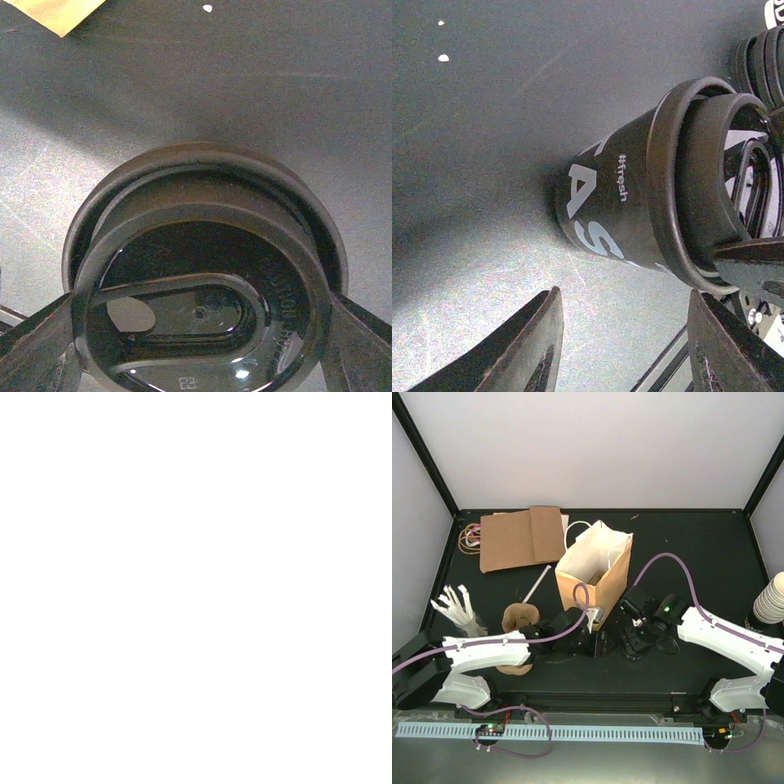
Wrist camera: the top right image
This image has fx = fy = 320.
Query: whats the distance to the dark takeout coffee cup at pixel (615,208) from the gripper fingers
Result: ~4.2 cm
